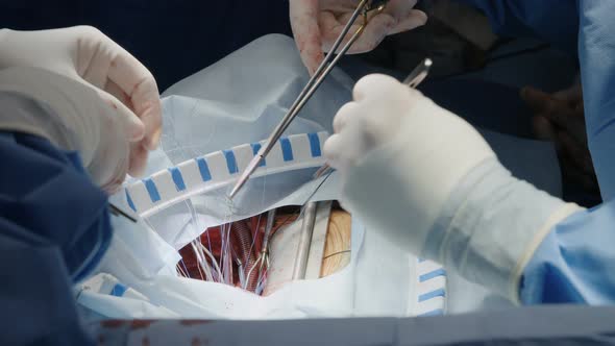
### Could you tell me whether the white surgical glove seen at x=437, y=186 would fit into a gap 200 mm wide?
yes

